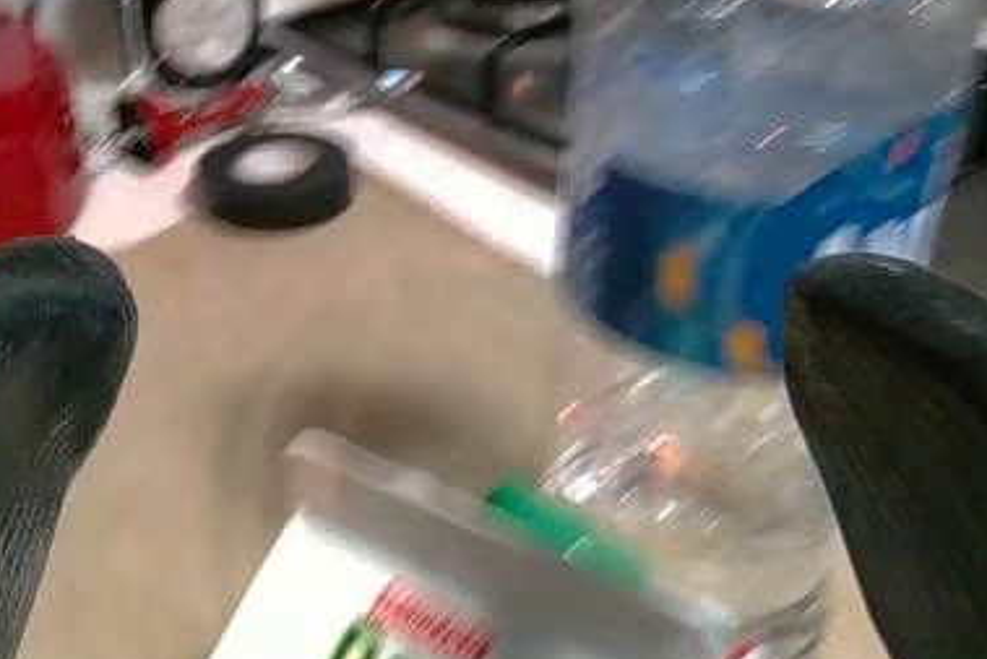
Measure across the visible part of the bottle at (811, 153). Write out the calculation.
True size ≈ 6.3 cm
Edges: (573, 104), (950, 182)
Size in the image = sqrt((950 - 573)^2 + (182 - 104)^2) = 385 px
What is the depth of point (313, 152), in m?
0.482
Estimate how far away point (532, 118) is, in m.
0.513
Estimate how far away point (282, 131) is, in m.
0.503
